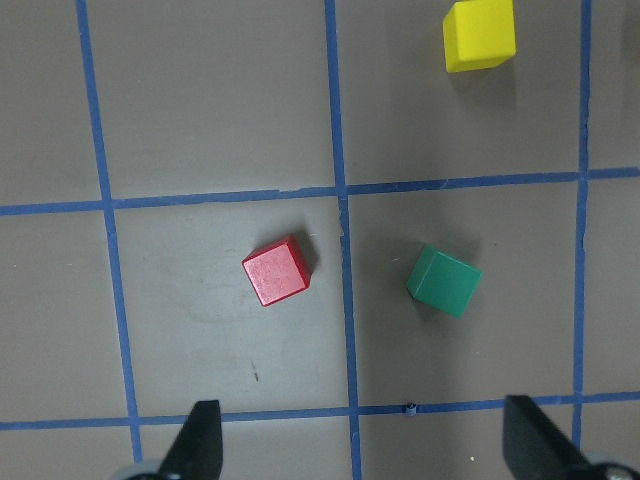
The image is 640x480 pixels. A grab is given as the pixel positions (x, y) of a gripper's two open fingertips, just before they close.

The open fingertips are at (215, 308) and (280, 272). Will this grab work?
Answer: No

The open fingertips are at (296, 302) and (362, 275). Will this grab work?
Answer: No

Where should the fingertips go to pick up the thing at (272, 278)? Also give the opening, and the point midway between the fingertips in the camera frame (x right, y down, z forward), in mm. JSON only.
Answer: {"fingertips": [[247, 282], [311, 252]], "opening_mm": 71, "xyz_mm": [-43, 26, 459]}

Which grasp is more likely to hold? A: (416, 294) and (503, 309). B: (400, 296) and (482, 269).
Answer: B

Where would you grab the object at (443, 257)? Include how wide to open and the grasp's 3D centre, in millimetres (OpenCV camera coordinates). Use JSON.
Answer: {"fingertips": [[435, 312], [445, 241]], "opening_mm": 71, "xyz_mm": [116, 35, 458]}

